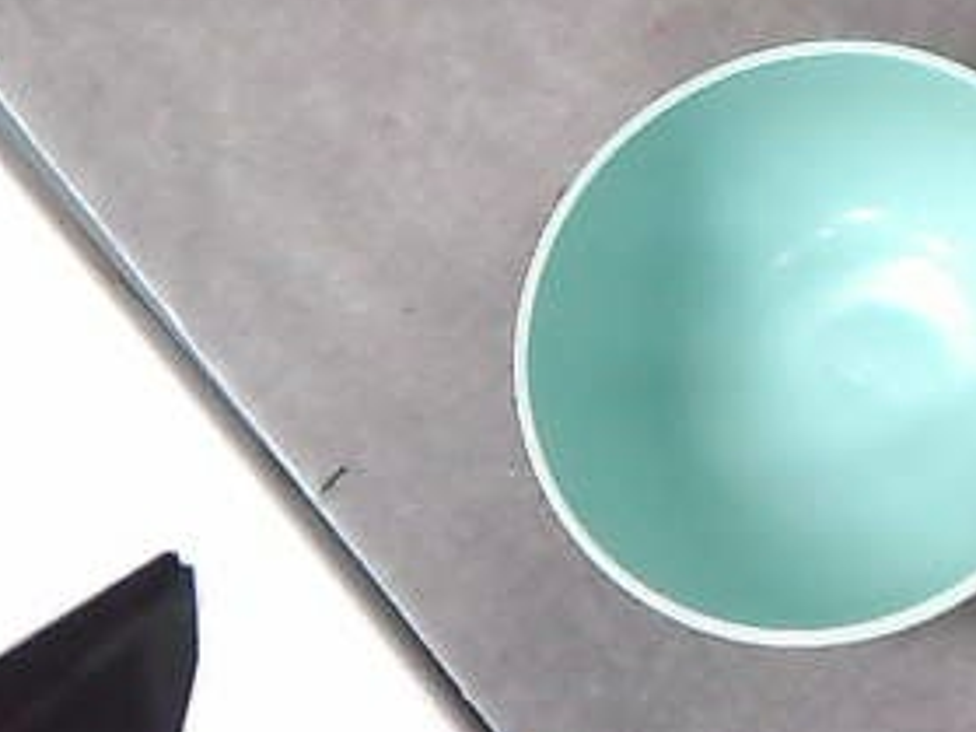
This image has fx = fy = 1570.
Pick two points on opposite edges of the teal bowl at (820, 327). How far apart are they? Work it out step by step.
True size: about 12.0 cm
Opposite edges: (818, 43), (818, 642)
Size in the image = 642 - 43 = 599 px
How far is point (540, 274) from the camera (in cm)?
32.4
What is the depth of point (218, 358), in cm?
42.5
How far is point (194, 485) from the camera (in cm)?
41.2
